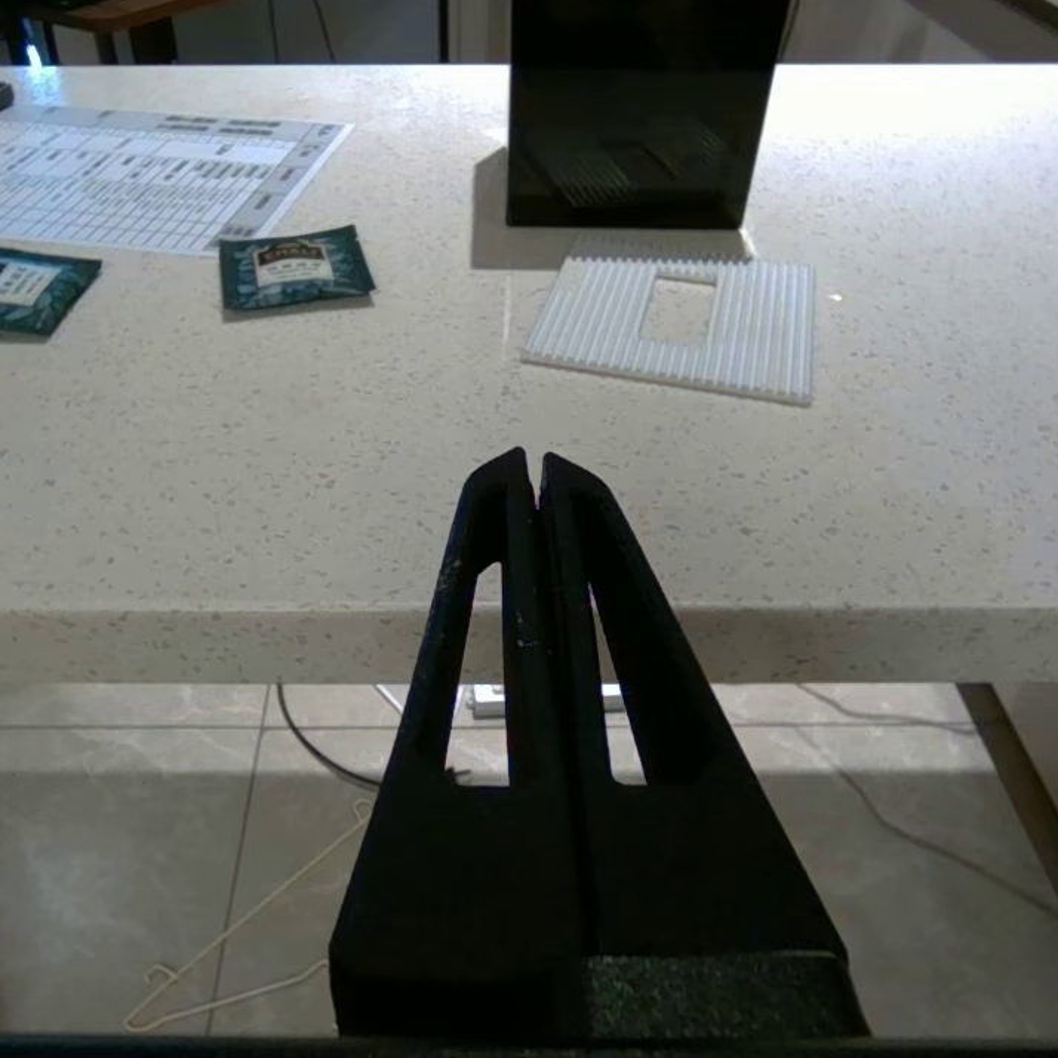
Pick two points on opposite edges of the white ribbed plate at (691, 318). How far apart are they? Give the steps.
Physical size ~ 12.3 cm
Opposite edges: (547, 298), (812, 336)
Apparent size = sqrt((812 - 547)**2 + (336 - 298)**2) = 268 px
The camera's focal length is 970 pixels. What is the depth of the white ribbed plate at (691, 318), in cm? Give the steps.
Distance from the camera = focal length * physical size / apparent size = 970 * 12.3 / 268 = 44.5 cm
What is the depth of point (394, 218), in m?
0.540
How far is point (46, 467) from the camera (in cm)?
35.7
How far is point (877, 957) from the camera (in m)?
1.093
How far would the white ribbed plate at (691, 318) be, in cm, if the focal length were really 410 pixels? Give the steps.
Distance from the camera = focal length * physical size / apparent size = 410 * 12.3 / 268 = 18.8 cm
